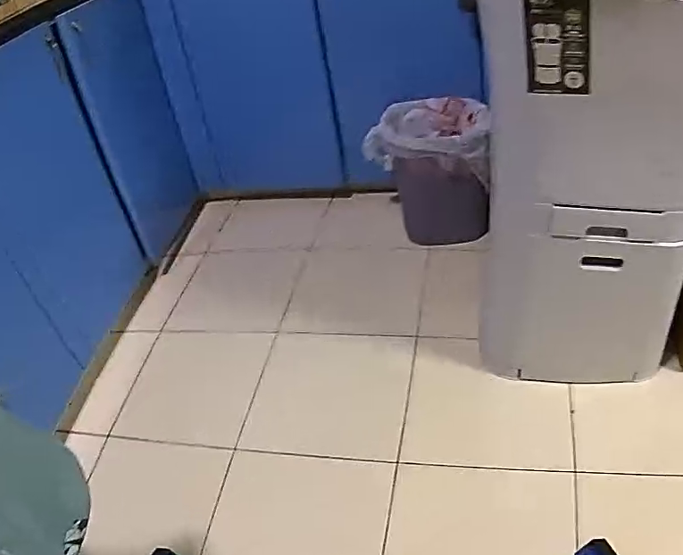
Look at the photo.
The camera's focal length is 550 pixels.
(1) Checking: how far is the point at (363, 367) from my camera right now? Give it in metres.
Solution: 1.051 m.
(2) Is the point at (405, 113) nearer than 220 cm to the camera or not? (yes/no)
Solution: Yes.
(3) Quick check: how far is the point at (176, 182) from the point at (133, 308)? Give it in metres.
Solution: 0.392 m.
